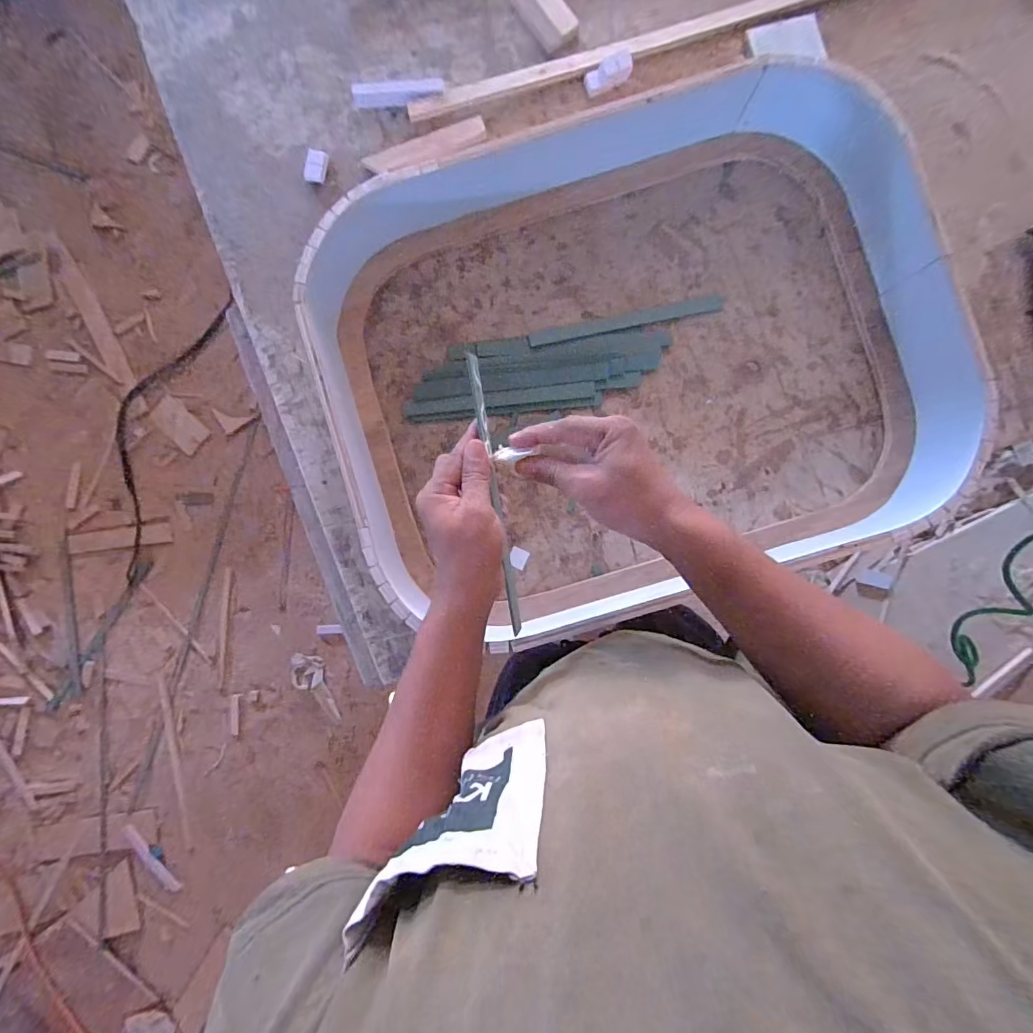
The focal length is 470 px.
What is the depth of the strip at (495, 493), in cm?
42.3
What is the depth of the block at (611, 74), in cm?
60.5
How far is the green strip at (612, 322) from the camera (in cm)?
61.1
